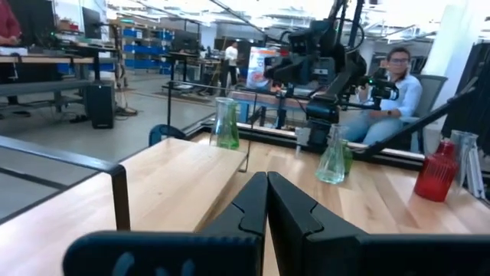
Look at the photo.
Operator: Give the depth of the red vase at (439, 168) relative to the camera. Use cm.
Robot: Roughly 52.2 centimetres.
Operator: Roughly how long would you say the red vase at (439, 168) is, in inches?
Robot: Around 5.2 inches, longest side.
